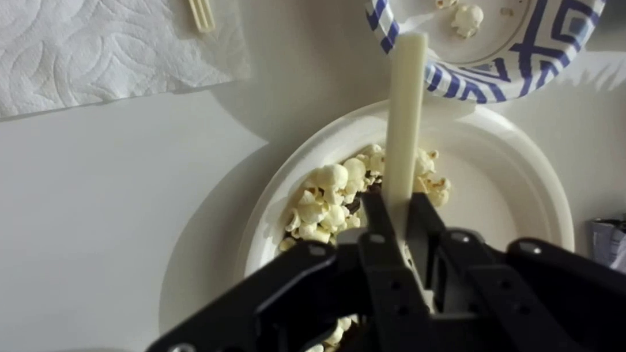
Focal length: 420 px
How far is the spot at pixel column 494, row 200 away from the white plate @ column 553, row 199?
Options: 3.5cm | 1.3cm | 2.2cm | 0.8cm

3.5cm

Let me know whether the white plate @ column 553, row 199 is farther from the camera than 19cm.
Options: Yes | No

Yes

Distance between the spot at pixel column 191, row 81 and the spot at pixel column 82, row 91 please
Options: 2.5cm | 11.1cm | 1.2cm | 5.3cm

5.3cm

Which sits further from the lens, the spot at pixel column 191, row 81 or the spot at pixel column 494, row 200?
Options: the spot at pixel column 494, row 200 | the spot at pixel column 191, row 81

the spot at pixel column 494, row 200

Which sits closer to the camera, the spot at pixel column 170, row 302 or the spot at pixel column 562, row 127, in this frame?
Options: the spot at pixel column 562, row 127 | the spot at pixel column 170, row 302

the spot at pixel column 170, row 302

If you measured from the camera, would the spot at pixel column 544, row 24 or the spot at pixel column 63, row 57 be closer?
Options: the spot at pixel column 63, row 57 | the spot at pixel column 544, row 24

the spot at pixel column 63, row 57

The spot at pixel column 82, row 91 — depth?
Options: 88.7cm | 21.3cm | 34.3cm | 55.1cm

21.3cm

